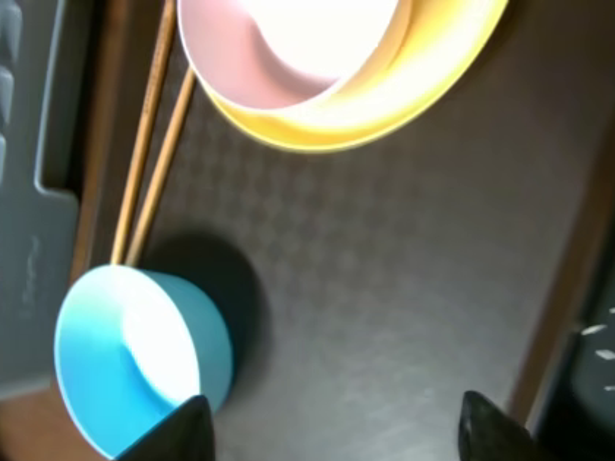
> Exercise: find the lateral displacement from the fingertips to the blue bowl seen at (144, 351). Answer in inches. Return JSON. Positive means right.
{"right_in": -5.0}
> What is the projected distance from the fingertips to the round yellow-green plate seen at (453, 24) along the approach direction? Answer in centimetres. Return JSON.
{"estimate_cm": 17.4}
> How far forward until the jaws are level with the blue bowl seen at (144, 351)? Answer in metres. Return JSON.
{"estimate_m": 0.199}
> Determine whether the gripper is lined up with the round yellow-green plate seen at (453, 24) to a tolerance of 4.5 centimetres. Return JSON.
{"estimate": false}
